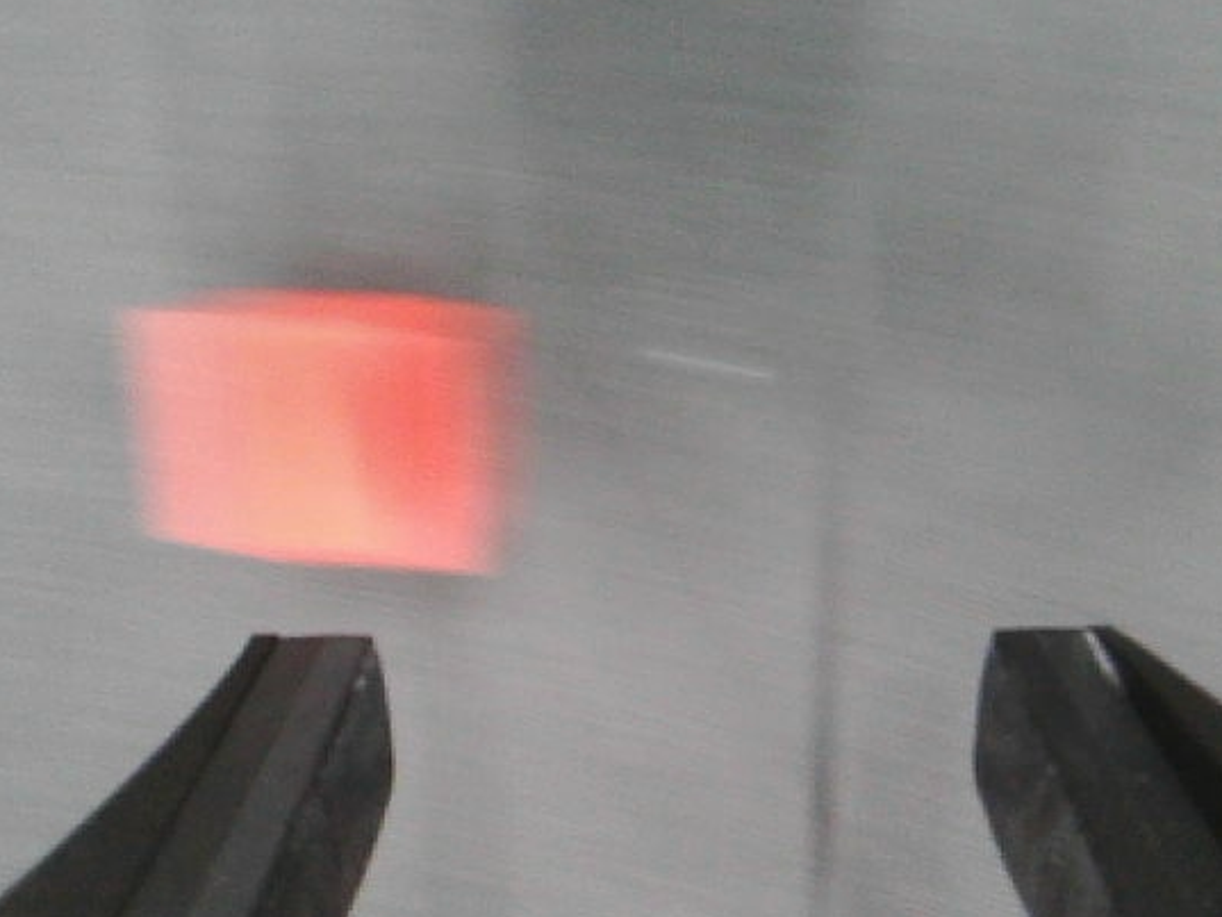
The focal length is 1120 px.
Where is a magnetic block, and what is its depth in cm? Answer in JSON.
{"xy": [317, 426], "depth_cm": 16.1}
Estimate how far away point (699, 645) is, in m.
0.192
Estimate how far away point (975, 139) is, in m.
0.172
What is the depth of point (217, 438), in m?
0.176
